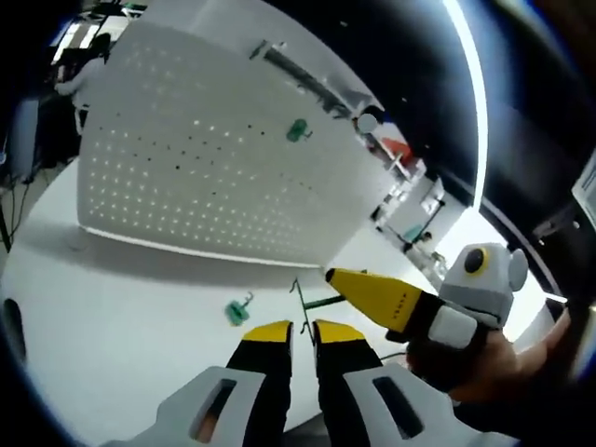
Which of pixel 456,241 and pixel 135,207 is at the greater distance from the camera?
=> Pixel 456,241.
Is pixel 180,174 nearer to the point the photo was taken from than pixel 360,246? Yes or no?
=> Yes.
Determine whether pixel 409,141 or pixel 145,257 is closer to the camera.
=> Pixel 145,257.
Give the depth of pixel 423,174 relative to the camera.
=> 177.5 inches.
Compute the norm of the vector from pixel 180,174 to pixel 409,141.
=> 188.6 inches.
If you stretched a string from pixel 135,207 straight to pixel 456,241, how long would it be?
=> 226.5 inches.
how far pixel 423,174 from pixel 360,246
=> 187.0 inches.
